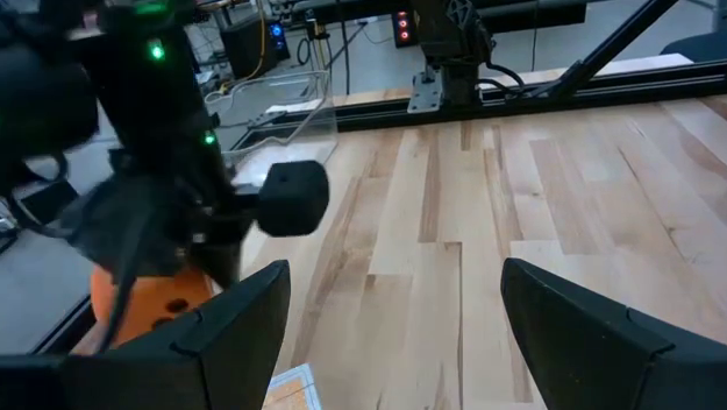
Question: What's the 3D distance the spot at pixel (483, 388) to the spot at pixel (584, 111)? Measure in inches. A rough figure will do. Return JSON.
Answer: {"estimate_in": 18}

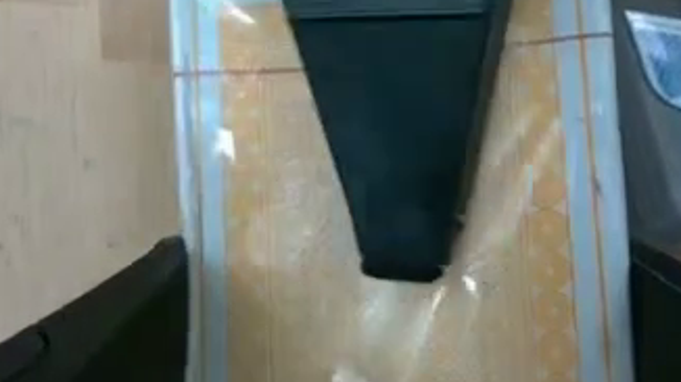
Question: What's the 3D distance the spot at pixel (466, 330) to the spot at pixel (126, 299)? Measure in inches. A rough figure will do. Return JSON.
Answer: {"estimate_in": 2}

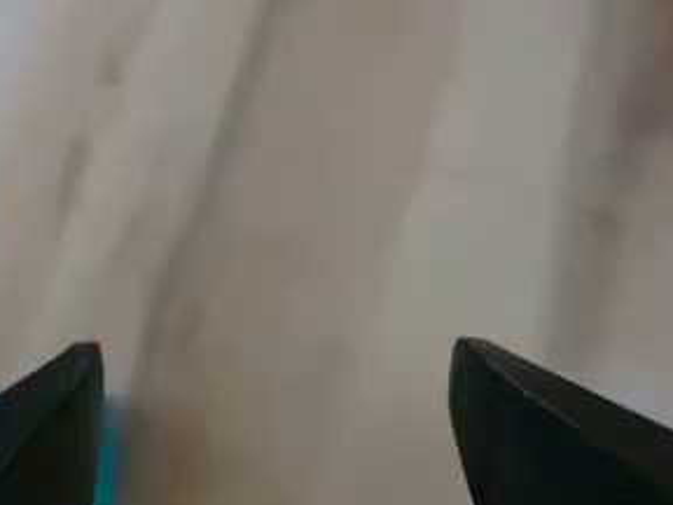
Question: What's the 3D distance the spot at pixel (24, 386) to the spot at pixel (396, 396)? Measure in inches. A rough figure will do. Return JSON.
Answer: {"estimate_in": 5}

